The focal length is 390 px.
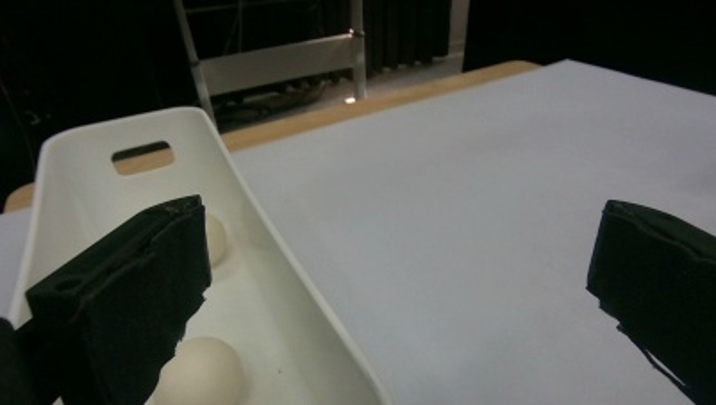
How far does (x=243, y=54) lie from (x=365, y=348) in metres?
1.71

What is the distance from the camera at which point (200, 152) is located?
0.972 feet

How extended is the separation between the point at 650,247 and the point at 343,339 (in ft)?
0.28

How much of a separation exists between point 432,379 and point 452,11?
288.3 cm

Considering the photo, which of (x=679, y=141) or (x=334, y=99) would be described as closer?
(x=679, y=141)

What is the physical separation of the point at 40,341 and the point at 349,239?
0.25 metres

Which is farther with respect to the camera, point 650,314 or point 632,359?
point 632,359

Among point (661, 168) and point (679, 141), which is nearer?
point (661, 168)

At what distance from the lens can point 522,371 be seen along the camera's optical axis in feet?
0.69

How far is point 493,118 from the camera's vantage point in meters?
0.48

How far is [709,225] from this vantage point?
0.985 ft

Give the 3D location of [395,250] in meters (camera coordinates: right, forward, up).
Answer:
(0.028, 0.291, -0.036)

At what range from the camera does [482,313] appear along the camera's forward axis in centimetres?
24.2

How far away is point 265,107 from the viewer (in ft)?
7.16

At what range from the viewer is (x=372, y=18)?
229.0 centimetres

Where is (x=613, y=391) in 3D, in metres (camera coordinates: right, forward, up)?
(0.133, 0.199, -0.098)

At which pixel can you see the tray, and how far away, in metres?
[279,243], 0.157 metres

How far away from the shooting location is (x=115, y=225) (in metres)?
0.29
